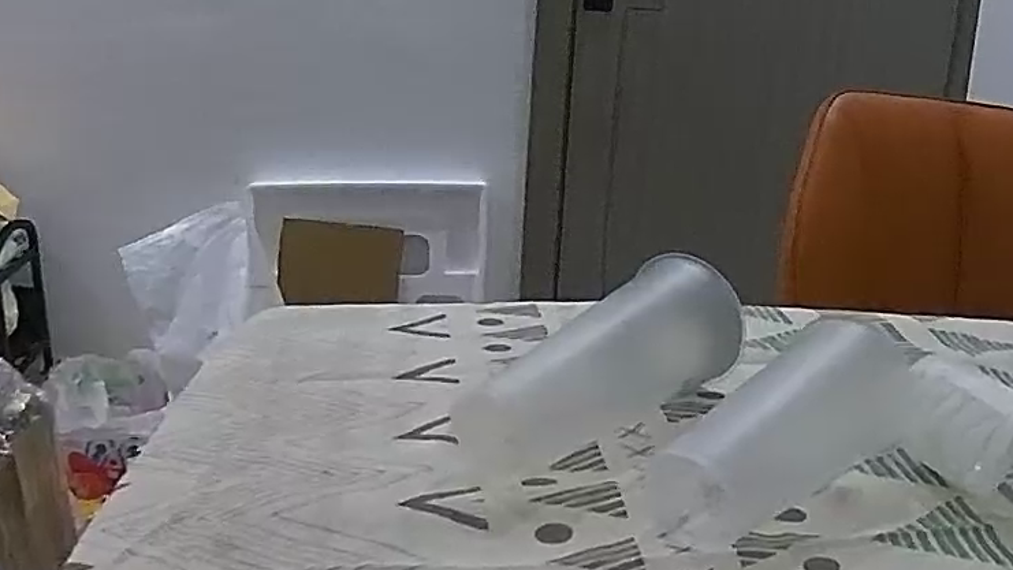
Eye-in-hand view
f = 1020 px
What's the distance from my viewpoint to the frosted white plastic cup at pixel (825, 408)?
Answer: 51.4 centimeters.
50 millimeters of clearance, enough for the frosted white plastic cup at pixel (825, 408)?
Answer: No.
